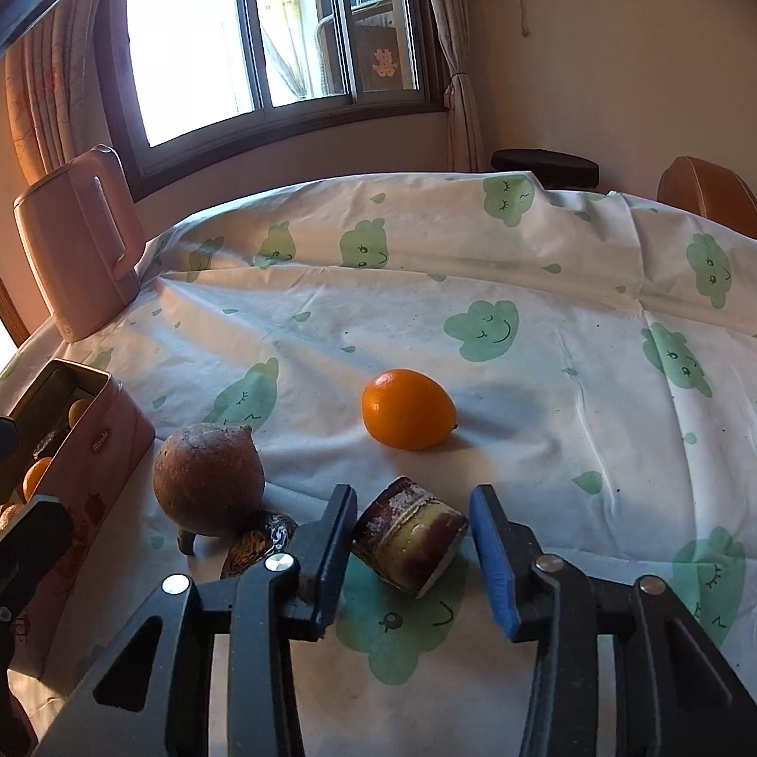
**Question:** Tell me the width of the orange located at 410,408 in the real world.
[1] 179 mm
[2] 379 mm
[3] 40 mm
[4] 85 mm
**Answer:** 3

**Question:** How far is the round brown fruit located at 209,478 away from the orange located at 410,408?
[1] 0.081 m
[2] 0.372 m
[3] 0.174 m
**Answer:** 1

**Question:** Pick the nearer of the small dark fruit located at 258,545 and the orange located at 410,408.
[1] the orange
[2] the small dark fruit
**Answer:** 2

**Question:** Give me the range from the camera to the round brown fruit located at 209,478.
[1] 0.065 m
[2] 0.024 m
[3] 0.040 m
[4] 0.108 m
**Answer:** 4

